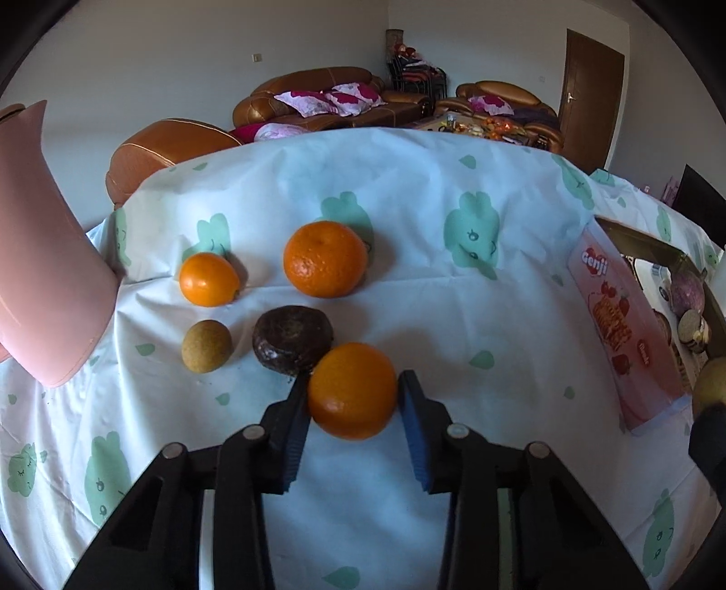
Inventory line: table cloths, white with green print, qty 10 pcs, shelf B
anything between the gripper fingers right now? a round orange fruit
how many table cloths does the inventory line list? It lists 10 pcs.
need width of the big orange at (325, 258)
Report lengths in m. 0.048 m
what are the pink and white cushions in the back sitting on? They're on the brown sofas.
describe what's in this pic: A black gripper reaches over a table with a patterned white cloth, several round fruits, a pink pitcher and an open box, with brown sofas in the room behind.
